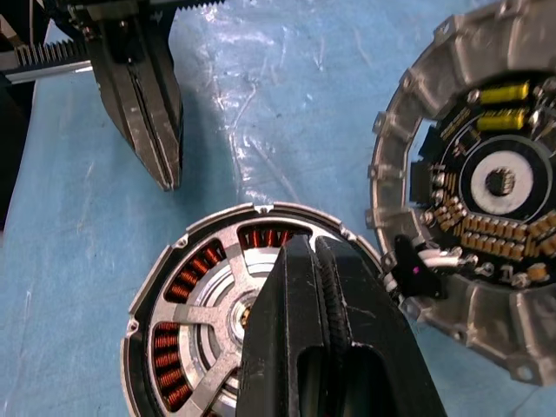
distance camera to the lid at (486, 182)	9.2 cm
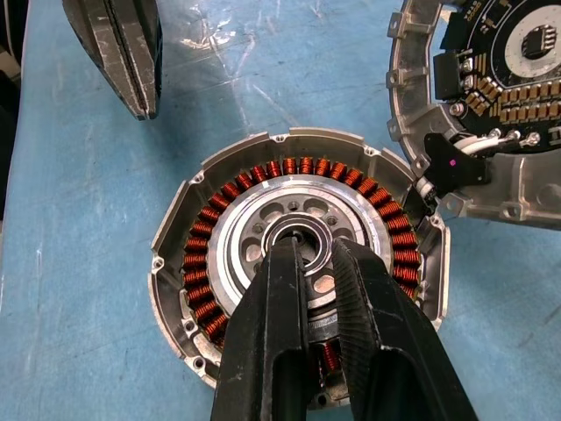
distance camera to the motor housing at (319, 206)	11.6 cm
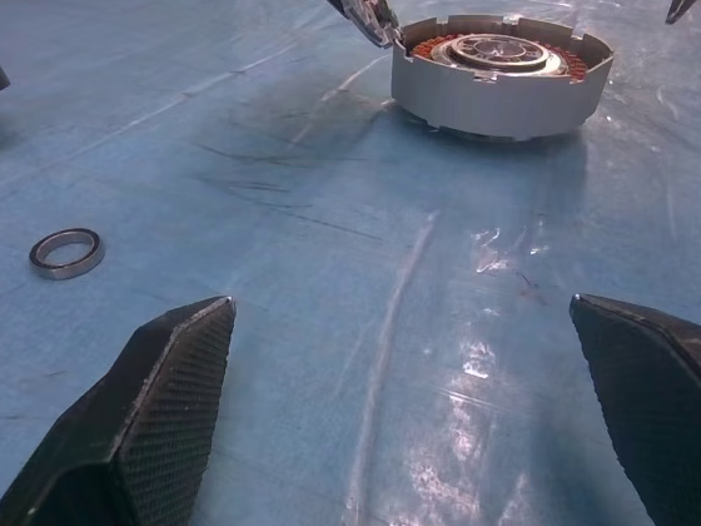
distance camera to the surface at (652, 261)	15.3 cm
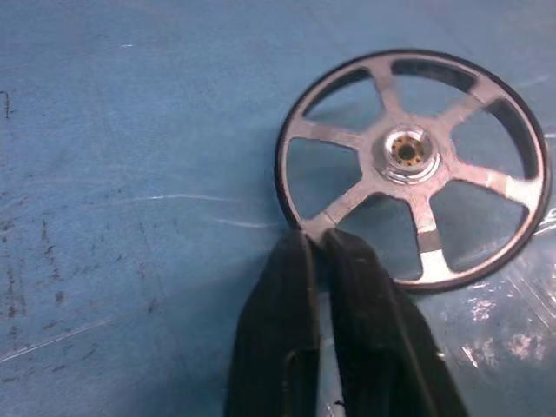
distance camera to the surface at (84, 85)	14.2 cm
